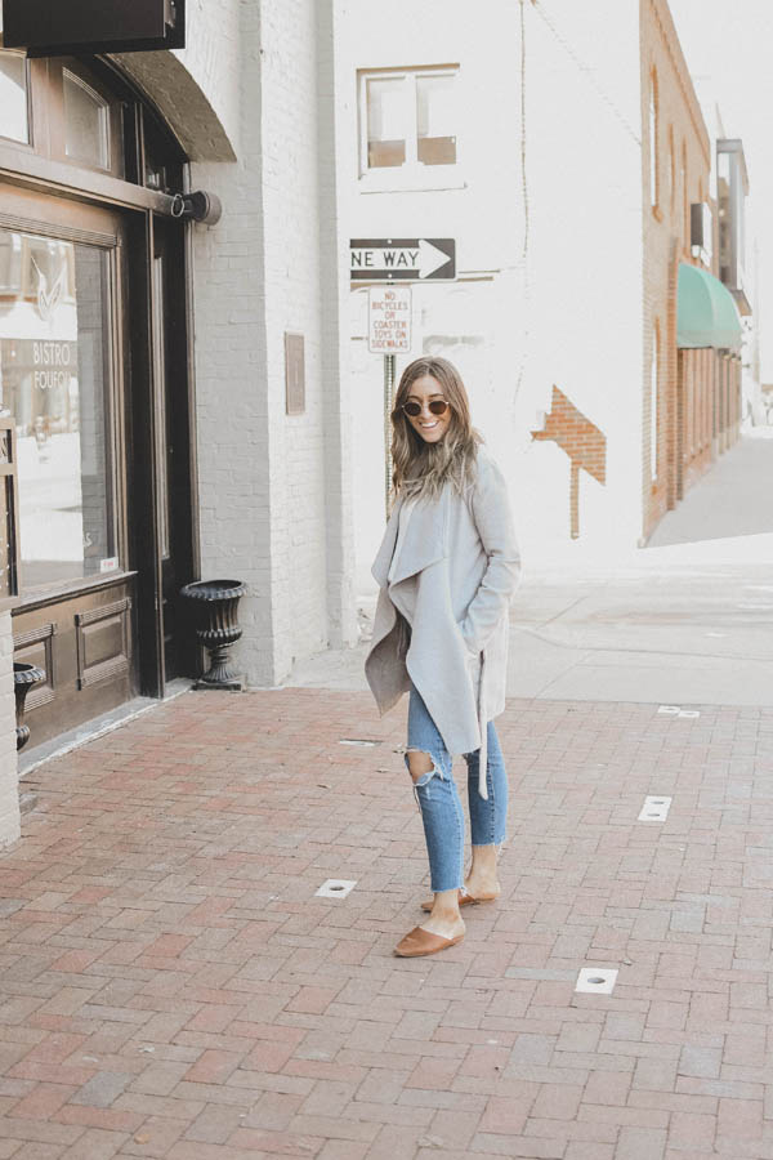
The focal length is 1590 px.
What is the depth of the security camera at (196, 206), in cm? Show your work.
Endpoints: (172, 200), (222, 213)
Real size ≈ 29.3 cm
Size in pixels = √((222 - 172)² + (213 - 200)²) = 52 px
Depth = focal length · real size / size in pixels = 1590 · 29.3 / 52 = 895.9 cm
